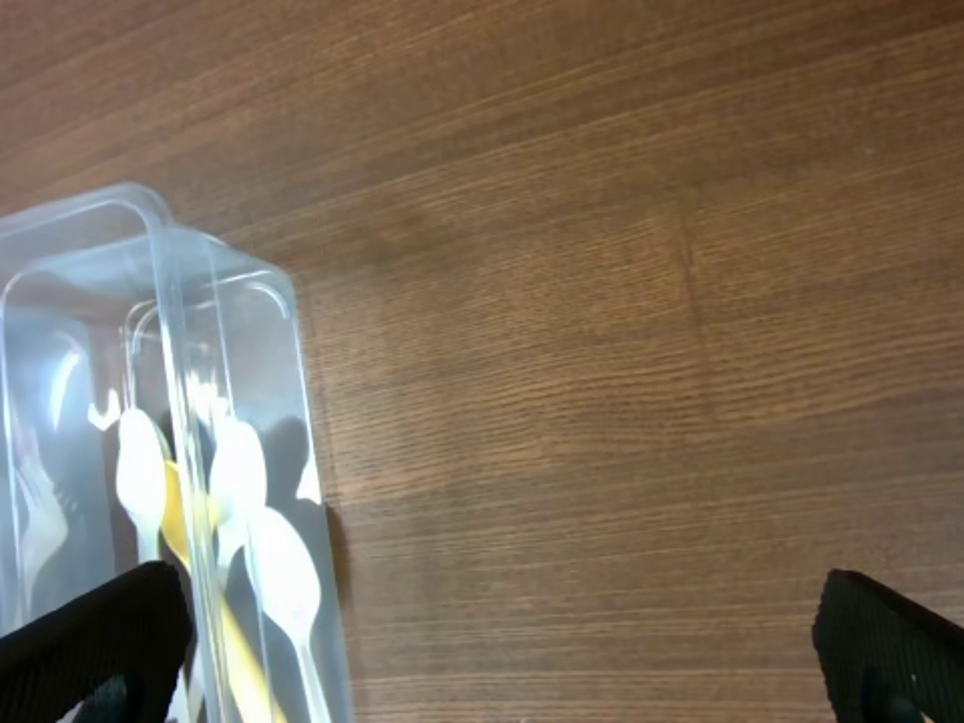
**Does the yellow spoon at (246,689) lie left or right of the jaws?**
Relative to the gripper, the yellow spoon at (246,689) is on the left.

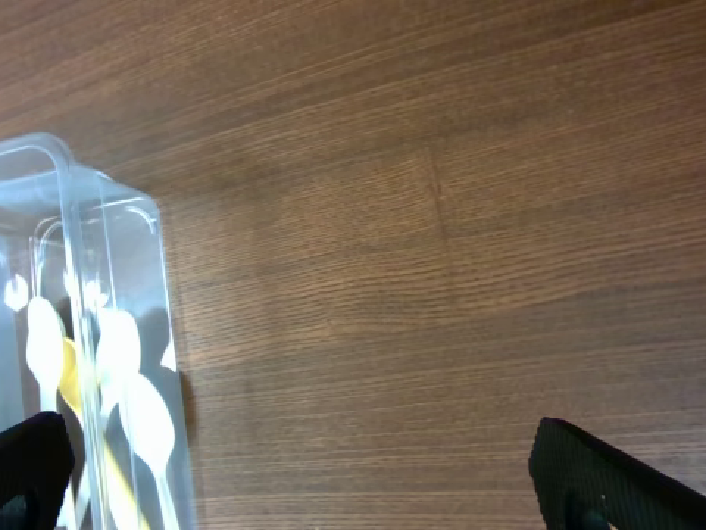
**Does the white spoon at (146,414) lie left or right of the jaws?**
Relative to the gripper, the white spoon at (146,414) is on the left.

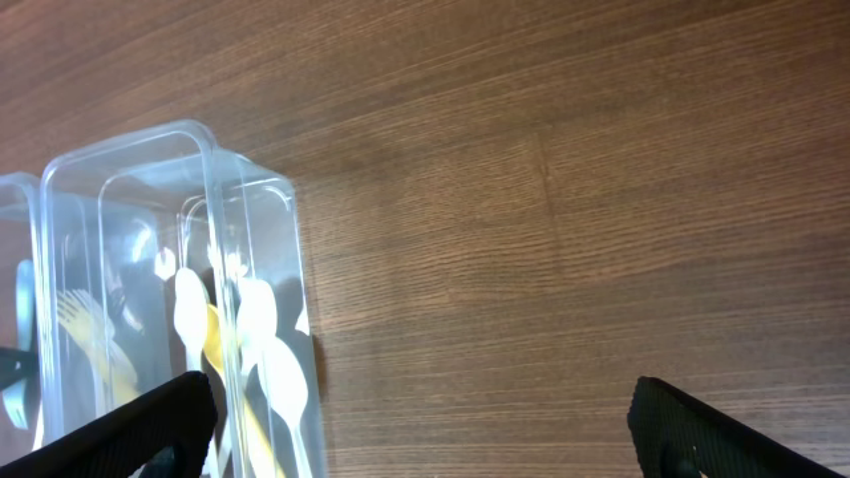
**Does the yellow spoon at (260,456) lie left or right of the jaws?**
Relative to the gripper, the yellow spoon at (260,456) is on the left.

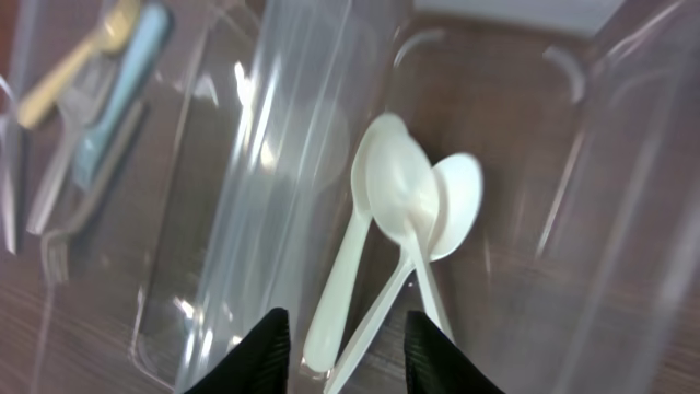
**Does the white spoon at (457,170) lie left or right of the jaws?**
Relative to the gripper, the white spoon at (457,170) is on the right.

